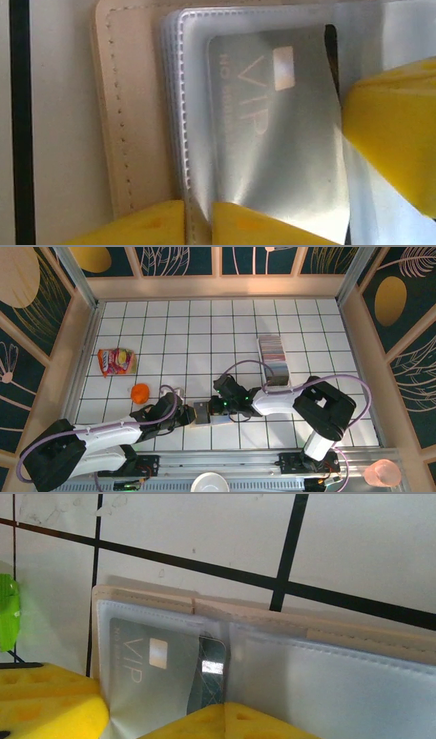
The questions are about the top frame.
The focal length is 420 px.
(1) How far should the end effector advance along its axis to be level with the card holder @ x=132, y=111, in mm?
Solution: 11 millimeters
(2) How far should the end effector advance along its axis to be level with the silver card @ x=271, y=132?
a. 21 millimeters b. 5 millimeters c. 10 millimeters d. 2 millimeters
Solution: a. 21 millimeters
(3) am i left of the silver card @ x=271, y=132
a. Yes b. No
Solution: a. Yes
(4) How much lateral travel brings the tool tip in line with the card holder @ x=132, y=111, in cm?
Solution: 1.5 centimeters left
